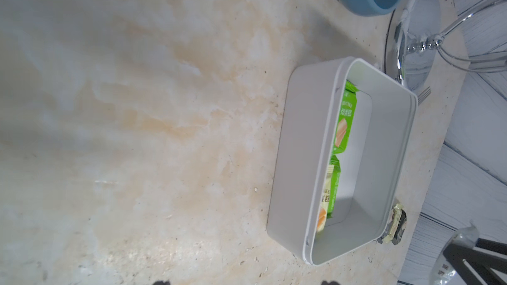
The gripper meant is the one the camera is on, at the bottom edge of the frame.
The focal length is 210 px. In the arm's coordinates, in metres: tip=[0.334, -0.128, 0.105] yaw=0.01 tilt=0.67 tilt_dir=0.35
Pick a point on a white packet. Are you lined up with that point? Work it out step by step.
White packet: at (464, 237)
Where the gripper would land if lowered straight down: (168, 208)
Gap right in the image ~ 0.253 m
Gap up in the image ~ -0.052 m
Image right, in the arm's axes = (cos(yaw), sin(yaw)) = (cos(0.01), sin(0.01)) = (1.000, 0.010)
Image up, in the arm's axes = (-sin(yaw), cos(yaw)) = (-0.010, 1.000)
Move = gap right * image right + gap up * image up = 0.253 * (1.000, 0.010) + (-0.052) * (-0.010, 1.000) = (0.254, -0.049) m
Target = tip + move = (0.334, -0.128) + (0.254, -0.049) = (0.588, -0.177) m
Distance to move = sqrt(0.254**2 + (-0.049)**2) = 0.259 m
Lined up (within 0.02 m)? 0.259 >= 0.02, so no
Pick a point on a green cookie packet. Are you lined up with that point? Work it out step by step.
Green cookie packet: at (350, 98)
Where the gripper would land if lowered straight down: (168, 208)
Gap right in the image ~ 0.204 m
Gap up in the image ~ 0.079 m
Image right, in the arm's axes = (cos(yaw), sin(yaw)) = (cos(0.01), sin(0.01)) = (1.000, 0.010)
Image up, in the arm's axes = (-sin(yaw), cos(yaw)) = (-0.010, 1.000)
Move = gap right * image right + gap up * image up = 0.204 * (1.000, 0.010) + 0.079 * (-0.010, 1.000) = (0.203, 0.081) m
Target = tip + move = (0.334, -0.128) + (0.203, 0.081) = (0.537, -0.047) m
Distance to move = sqrt(0.203**2 + 0.081**2) = 0.219 m
Lined up (within 0.02 m)? 0.219 >= 0.02, so no
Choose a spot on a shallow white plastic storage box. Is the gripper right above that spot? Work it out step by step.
Shallow white plastic storage box: at (371, 159)
Where the gripper would land if lowered straight down: (168, 208)
Gap right in the image ~ 0.277 m
Gap up in the image ~ 0.002 m
Image right, in the arm's axes = (cos(yaw), sin(yaw)) = (cos(0.01), sin(0.01)) = (1.000, 0.010)
Image up, in the arm's axes = (-sin(yaw), cos(yaw)) = (-0.010, 1.000)
Move = gap right * image right + gap up * image up = 0.277 * (1.000, 0.010) + 0.002 * (-0.010, 1.000) = (0.277, 0.005) m
Target = tip + move = (0.334, -0.128) + (0.277, 0.005) = (0.611, -0.123) m
Distance to move = sqrt(0.277**2 + 0.005**2) = 0.277 m
Lined up (within 0.02 m)? 0.277 >= 0.02, so no
